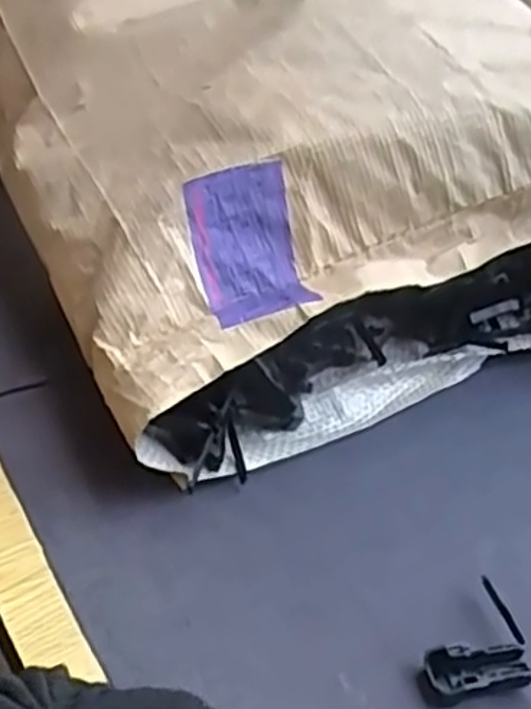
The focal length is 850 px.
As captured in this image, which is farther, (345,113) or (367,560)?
(345,113)

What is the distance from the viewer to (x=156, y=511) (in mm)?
406

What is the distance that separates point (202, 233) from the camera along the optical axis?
42.5 cm

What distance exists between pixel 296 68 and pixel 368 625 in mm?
289

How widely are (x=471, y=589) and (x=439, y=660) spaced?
5.5 centimetres

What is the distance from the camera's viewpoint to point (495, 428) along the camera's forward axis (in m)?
0.50

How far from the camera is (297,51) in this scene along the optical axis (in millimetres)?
471

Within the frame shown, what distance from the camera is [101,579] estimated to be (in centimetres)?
37.1

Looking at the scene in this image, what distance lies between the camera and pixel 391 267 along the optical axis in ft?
1.46

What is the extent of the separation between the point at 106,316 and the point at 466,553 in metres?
0.21

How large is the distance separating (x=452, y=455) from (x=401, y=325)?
3.83 inches

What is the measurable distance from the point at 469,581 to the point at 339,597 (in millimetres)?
68

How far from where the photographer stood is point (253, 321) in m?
0.41

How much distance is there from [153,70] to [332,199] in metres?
0.14

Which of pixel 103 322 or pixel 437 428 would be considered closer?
pixel 103 322

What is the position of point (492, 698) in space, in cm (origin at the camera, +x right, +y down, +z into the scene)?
(9.6, 14.5, 36.1)

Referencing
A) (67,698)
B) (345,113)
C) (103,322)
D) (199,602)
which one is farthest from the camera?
(345,113)

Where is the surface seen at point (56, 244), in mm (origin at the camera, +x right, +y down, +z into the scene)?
(-111, -58, 450)

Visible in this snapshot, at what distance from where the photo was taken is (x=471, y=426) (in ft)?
1.62

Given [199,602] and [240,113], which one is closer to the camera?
[199,602]

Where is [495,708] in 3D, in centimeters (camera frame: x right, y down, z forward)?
(9.6, 14.8, 35.8)

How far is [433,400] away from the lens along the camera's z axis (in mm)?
503

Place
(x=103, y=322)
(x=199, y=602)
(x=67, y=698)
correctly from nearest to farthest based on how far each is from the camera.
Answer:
(x=67, y=698) < (x=199, y=602) < (x=103, y=322)
